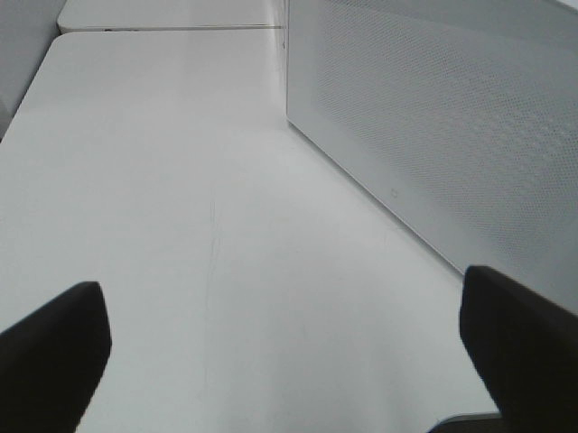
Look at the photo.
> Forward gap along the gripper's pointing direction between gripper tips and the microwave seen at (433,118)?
About 25.7 cm, forward only.
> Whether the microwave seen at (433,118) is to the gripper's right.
yes
